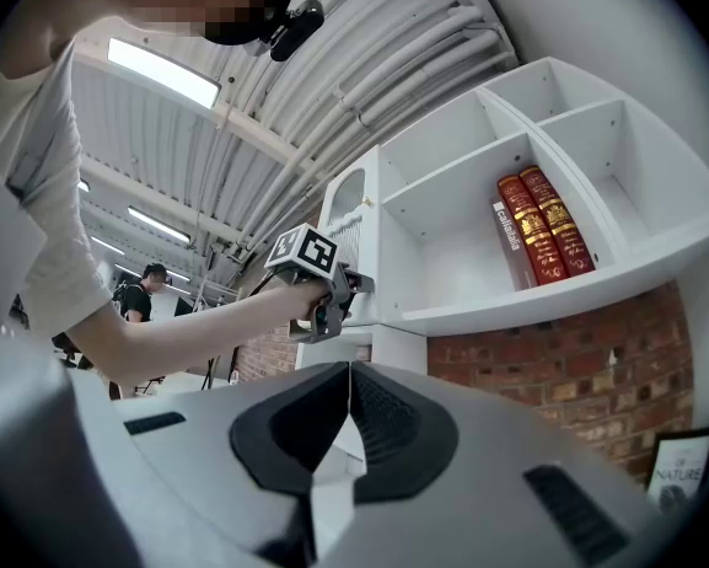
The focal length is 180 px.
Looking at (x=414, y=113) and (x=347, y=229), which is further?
(x=414, y=113)

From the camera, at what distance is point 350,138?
106.8 centimetres

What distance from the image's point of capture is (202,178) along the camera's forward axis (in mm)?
1766

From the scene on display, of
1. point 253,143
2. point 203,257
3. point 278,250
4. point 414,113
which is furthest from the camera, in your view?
point 203,257

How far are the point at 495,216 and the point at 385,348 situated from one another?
14.29 inches

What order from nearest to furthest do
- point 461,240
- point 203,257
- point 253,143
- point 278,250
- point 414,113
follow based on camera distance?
point 278,250, point 461,240, point 414,113, point 253,143, point 203,257

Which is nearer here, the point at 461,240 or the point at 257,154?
the point at 461,240

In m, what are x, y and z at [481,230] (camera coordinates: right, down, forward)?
(0.379, -0.156, 0.485)

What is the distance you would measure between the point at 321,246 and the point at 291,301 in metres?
0.087

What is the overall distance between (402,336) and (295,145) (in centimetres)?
193.1

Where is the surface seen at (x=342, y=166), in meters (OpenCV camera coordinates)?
(-0.091, -0.919, 1.302)

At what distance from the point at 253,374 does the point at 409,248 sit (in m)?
1.726

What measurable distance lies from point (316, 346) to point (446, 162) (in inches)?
31.82

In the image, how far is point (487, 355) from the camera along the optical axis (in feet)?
1.419

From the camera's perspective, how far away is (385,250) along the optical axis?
1.408 feet

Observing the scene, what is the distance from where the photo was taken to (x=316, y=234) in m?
0.253

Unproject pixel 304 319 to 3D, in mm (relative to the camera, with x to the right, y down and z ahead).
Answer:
(-74, 52, 265)

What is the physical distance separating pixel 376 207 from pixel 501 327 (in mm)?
436

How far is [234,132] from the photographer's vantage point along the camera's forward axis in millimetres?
1133

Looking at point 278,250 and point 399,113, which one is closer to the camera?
point 278,250

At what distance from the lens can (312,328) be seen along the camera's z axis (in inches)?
10.27

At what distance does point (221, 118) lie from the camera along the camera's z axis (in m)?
0.982

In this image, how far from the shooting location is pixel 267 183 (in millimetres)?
1910
